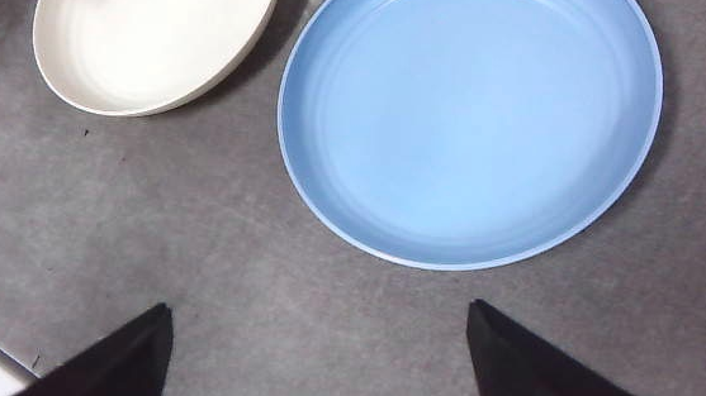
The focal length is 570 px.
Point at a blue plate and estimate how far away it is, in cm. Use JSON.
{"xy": [470, 96], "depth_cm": 32.6}
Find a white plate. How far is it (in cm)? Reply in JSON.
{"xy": [170, 3], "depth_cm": 42.4}
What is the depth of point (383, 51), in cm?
35.1
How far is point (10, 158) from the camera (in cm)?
43.1
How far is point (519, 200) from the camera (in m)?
0.298
